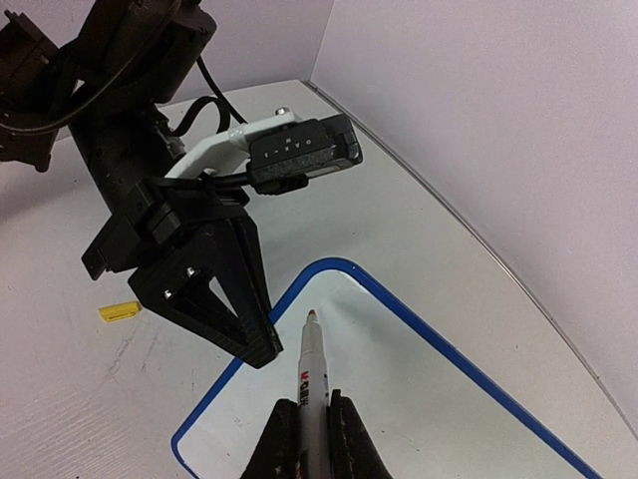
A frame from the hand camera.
(1) Tell me the distance from the viewpoint to the spot at <86, 256>.
Options: 0.147 m | 0.262 m
Solution: 0.147 m
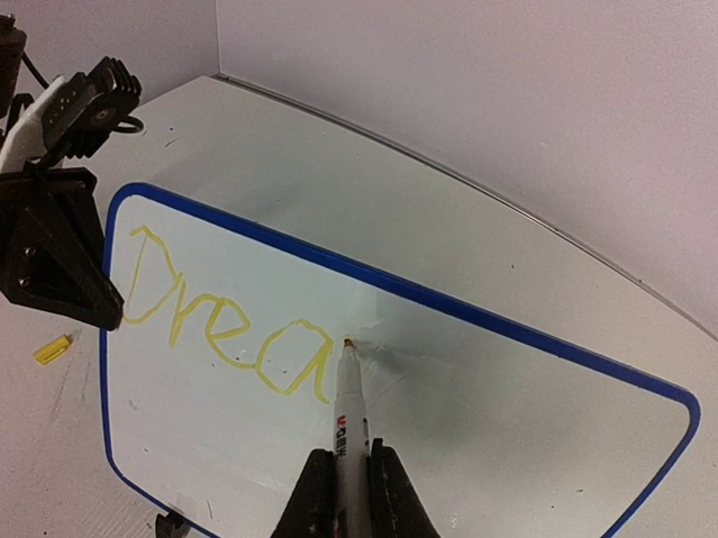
(2) Tell me the distance from the viewpoint to the spot at <48, 240>.
Options: 0.218 m | 0.151 m | 0.314 m
Solution: 0.151 m
